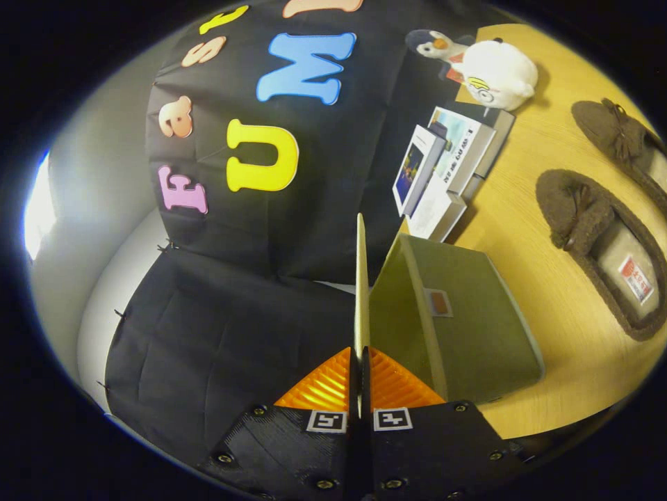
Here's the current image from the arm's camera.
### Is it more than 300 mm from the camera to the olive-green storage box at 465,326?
No

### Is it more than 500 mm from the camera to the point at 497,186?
No

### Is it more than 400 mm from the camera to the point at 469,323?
No

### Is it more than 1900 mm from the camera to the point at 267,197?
No

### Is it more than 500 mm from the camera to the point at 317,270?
Yes

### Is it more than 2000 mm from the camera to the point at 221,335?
No

